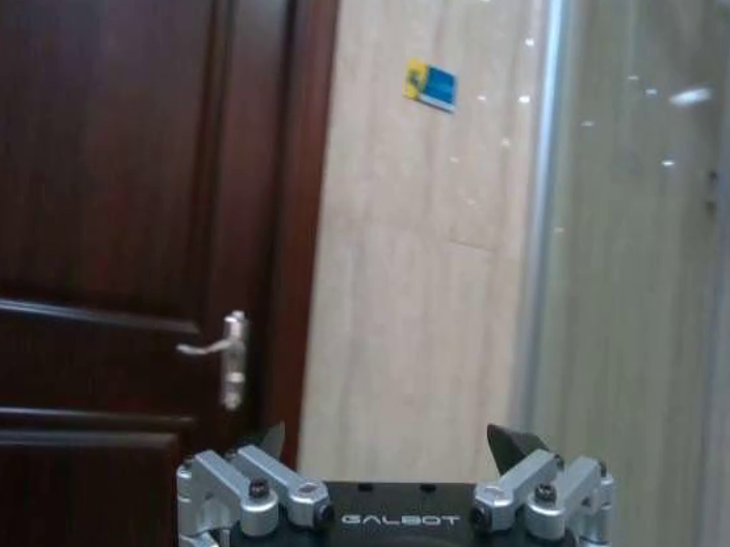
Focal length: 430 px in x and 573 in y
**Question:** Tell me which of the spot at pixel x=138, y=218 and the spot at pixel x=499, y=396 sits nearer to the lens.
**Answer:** That's the spot at pixel x=138, y=218.

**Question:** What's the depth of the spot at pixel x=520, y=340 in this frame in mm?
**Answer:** Approximately 985 millimetres.

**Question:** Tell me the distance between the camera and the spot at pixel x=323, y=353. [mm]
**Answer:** That's 836 millimetres.

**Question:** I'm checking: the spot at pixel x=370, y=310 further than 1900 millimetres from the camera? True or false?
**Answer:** False.

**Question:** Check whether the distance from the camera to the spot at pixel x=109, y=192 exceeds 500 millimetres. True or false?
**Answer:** True.

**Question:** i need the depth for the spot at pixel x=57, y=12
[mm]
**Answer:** The camera is 777 millimetres from the spot at pixel x=57, y=12.

